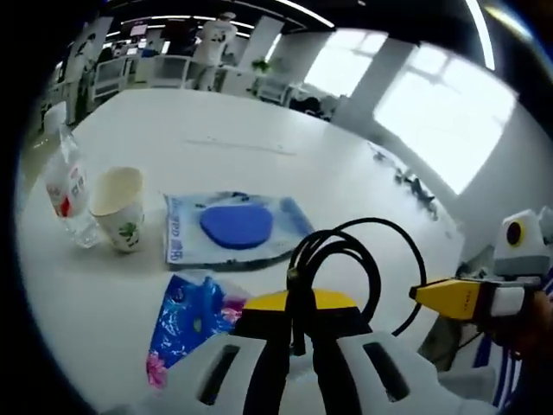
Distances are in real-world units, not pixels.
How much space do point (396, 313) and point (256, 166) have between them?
41.0cm

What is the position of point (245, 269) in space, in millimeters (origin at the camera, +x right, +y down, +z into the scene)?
(-62, 71, 217)

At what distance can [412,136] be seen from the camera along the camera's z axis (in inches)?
73.64

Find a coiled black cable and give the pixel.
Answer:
[322,244]

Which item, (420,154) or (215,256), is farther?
(420,154)

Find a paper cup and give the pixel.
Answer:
(118, 206)

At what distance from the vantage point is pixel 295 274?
0.134 m

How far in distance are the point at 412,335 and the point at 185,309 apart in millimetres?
367

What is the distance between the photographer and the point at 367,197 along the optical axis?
0.525 m

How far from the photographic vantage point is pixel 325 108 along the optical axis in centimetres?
245.2

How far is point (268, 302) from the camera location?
0.092 meters

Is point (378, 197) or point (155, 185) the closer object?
point (155, 185)

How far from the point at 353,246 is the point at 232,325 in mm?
146

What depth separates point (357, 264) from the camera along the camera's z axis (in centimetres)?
30.6

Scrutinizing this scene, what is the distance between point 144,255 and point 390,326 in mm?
375

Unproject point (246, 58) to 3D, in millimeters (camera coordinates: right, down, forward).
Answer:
(-1032, -3282, 2770)

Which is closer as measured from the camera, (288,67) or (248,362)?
(248,362)

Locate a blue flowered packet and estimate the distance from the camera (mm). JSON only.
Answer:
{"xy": [186, 316], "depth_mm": 137}

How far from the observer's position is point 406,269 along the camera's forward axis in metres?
0.363

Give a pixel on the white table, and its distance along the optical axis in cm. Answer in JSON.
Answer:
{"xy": [259, 130], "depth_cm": 54.5}

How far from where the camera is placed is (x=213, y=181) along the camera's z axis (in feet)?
0.981

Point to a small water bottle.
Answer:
(67, 194)
